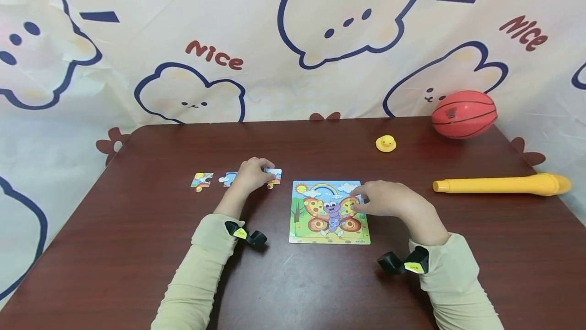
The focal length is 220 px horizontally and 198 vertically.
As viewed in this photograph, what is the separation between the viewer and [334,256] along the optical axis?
1.254 feet

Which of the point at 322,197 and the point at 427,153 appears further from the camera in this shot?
the point at 427,153

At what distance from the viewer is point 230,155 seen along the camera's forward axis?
548 mm

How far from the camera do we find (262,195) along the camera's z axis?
47.0cm

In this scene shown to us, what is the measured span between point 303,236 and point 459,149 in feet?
1.549

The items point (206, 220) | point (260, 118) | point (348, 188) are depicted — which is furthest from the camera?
point (260, 118)

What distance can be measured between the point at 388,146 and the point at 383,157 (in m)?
0.035

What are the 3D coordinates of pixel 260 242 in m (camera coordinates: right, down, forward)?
(-0.062, 0.143, 0.363)

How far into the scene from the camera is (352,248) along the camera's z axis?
15.37 inches

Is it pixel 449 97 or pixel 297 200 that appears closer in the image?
pixel 297 200

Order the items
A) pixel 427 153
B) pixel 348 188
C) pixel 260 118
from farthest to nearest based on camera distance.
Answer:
1. pixel 260 118
2. pixel 427 153
3. pixel 348 188

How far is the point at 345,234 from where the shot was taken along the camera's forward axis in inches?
15.83

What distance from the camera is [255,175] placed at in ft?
1.338

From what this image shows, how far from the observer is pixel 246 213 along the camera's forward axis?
1.466ft

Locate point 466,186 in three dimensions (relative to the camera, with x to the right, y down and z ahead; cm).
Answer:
(33.4, 4.6, 43.4)

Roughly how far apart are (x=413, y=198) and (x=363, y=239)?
0.476ft

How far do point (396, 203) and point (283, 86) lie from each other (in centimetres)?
41.1

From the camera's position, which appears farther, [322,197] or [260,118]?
[260,118]

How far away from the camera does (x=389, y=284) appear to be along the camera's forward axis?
0.352m

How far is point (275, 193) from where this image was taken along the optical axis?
468 mm

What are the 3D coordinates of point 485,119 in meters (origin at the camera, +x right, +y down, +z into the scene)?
(0.407, -0.111, 0.475)

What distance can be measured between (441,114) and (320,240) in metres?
0.420

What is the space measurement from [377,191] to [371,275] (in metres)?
0.160
